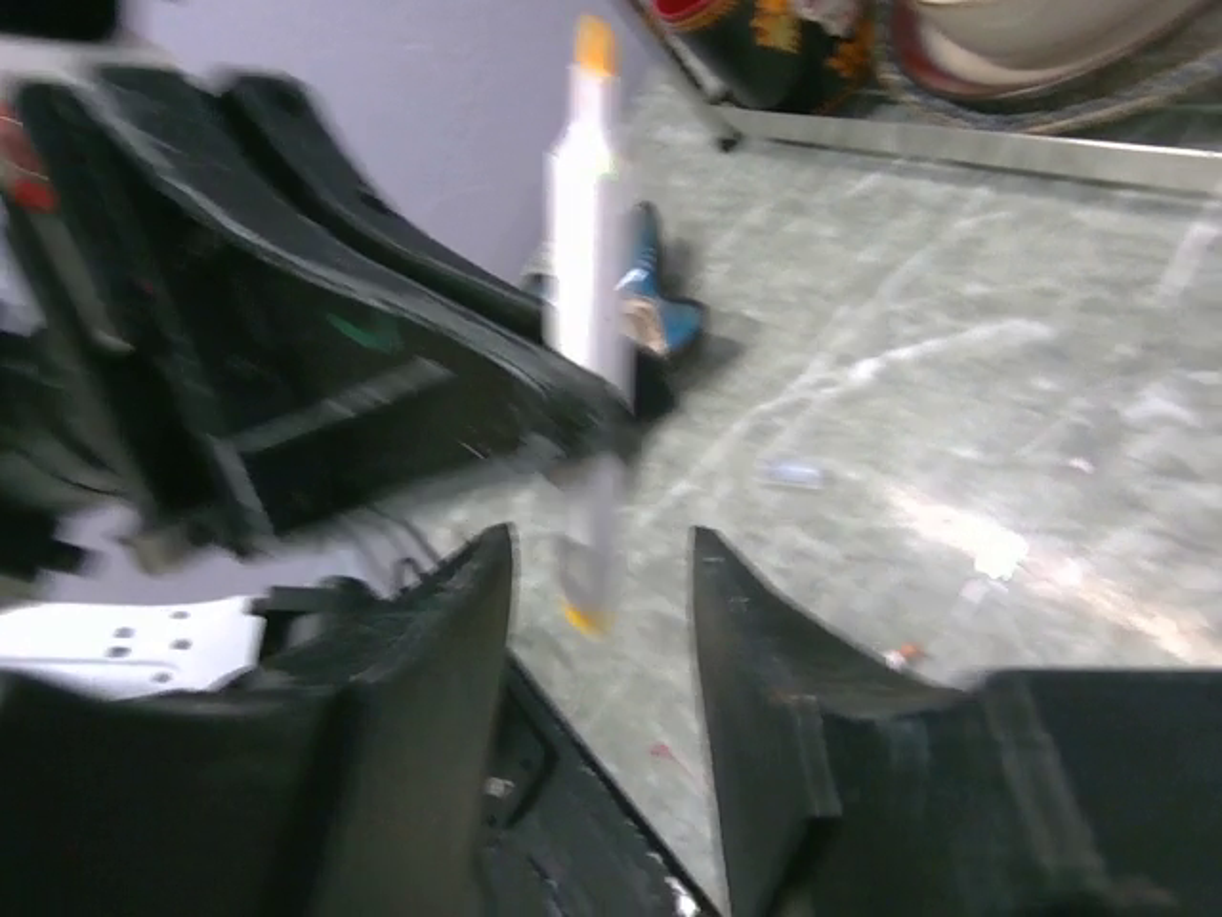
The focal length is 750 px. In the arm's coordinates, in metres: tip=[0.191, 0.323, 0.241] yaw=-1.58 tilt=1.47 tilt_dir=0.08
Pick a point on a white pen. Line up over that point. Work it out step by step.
White pen: pixel (587, 209)
Spot straight below the gripper: (598, 548)
Offset right in the picture ≈ 0.036 m
Offset up in the picture ≈ 0.033 m
Picture right, in the arm's axes = (cos(yaw), sin(yaw)) = (cos(-1.58), sin(-1.58)) = (-0.009, -1.000)
Picture up, in the arm's axes = (-sin(yaw), cos(yaw)) = (1.000, -0.009)
Move = offset right × picture right + offset up × picture up = 0.036 × (-0.009, -1.000) + 0.033 × (1.000, -0.009) = (0.033, -0.036) m
Goal = tip + move = (0.191, 0.323) + (0.033, -0.036) = (0.224, 0.287) m
Distance to move = √(0.033² + (-0.036)²) = 0.049 m
Lined up before the move (within 0.02 m)? 0.049 ≥ 0.02, so no
